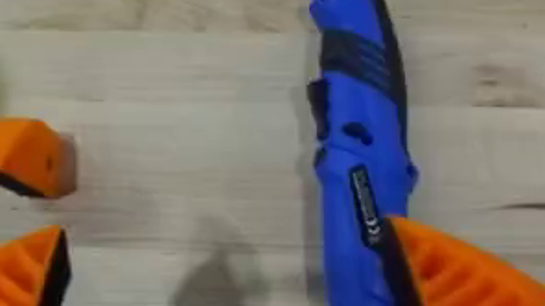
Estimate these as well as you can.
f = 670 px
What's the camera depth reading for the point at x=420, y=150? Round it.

0.41 meters

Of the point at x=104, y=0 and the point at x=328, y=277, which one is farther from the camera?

The point at x=104, y=0

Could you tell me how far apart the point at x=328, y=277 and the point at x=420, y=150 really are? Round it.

0.10 meters

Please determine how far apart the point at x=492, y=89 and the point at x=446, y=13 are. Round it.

0.05 meters

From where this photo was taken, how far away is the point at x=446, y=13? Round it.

0.43 meters

